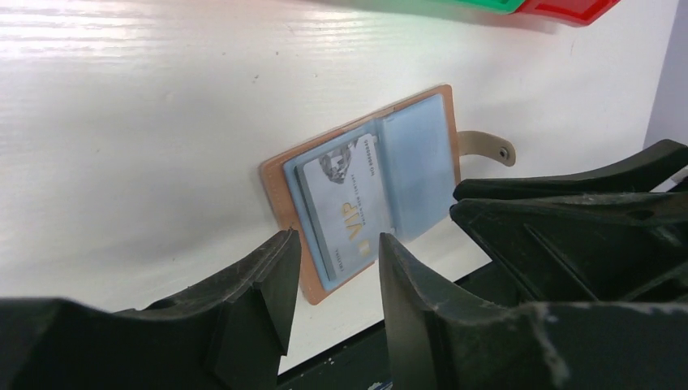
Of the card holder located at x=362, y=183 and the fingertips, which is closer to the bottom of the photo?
The fingertips.
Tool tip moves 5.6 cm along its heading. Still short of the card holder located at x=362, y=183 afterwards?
Yes.
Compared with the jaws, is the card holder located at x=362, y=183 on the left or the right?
right
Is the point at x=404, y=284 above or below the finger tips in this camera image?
Below.
